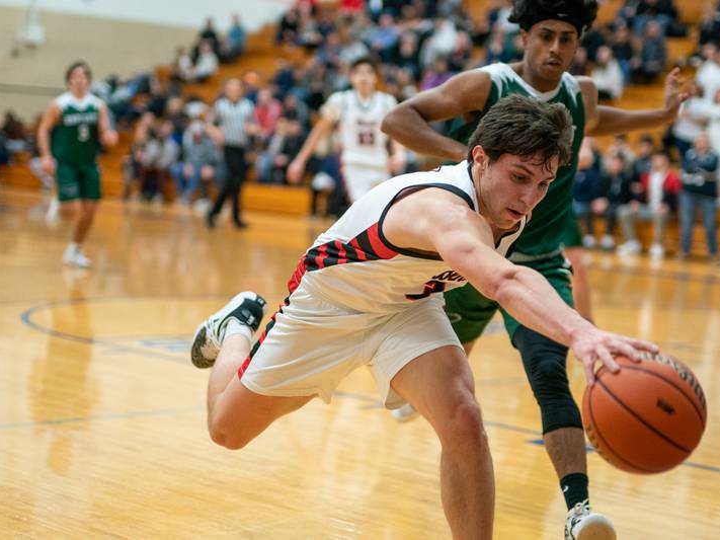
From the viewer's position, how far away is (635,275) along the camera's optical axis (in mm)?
14219

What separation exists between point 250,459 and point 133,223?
13946 millimetres

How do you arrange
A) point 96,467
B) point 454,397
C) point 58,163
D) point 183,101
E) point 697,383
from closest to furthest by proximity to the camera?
point 697,383, point 454,397, point 96,467, point 58,163, point 183,101

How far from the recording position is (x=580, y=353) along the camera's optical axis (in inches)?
104

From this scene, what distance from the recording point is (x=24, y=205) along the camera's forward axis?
70.4ft

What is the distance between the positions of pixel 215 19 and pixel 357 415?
27.3 meters

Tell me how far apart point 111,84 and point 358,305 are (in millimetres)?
26393

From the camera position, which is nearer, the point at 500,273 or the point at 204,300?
the point at 500,273

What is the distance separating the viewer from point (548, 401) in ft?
13.6

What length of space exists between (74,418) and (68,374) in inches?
41.4

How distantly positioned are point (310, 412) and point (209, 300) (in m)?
3.98

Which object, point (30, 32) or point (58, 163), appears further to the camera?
point (30, 32)

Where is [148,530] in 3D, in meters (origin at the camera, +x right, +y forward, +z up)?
(-0.72, 3.91, -0.88)

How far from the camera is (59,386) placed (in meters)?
6.14

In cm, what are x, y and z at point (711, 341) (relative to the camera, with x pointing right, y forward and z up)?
(277, 908, -57)

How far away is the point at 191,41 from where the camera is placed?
104ft

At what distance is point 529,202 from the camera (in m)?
3.22

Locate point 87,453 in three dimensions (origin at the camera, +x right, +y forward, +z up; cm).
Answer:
(-114, 486, -77)

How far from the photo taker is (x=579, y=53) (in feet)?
63.5

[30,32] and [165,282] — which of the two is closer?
[165,282]

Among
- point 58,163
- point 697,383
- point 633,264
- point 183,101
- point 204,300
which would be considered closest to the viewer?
point 697,383

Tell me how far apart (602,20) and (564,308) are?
20724 mm

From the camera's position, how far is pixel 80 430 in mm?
5254
